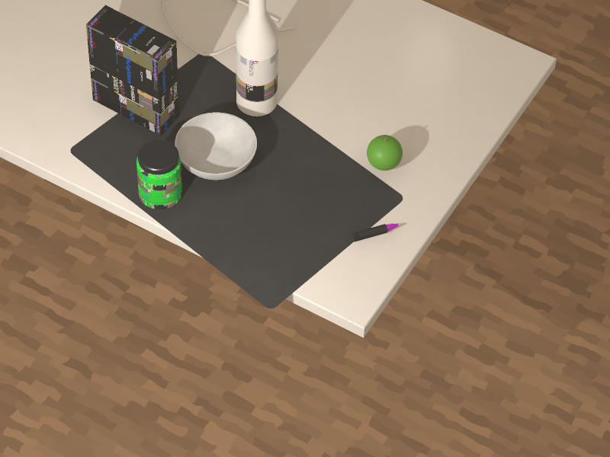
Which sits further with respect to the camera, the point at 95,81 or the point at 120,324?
the point at 120,324

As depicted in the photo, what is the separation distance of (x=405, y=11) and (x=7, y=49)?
76.7 centimetres

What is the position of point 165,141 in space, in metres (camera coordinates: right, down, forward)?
(-0.245, -0.153, 3.467)

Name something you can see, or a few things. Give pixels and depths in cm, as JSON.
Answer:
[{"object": "jar", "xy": [158, 174], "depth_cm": 344.0}, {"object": "marker", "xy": [373, 231], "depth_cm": 347.7}]

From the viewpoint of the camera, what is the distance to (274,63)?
3566mm

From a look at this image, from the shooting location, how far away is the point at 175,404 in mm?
4355

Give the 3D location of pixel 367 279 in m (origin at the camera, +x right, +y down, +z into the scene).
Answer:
(0.108, 0.089, 3.431)

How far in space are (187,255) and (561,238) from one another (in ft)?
2.893

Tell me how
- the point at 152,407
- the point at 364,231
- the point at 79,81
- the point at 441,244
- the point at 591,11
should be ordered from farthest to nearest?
1. the point at 591,11
2. the point at 441,244
3. the point at 152,407
4. the point at 79,81
5. the point at 364,231

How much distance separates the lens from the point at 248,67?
3.555 metres

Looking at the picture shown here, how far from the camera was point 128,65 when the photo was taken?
352.4 cm

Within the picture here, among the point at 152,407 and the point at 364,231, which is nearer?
the point at 364,231

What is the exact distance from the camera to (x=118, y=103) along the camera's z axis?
362.7 centimetres

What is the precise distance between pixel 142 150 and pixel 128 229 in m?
1.212

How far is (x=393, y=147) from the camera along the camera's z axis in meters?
3.543

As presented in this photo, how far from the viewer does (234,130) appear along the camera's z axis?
3600 mm

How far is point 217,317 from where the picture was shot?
177.17 inches

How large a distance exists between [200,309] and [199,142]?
0.977 m
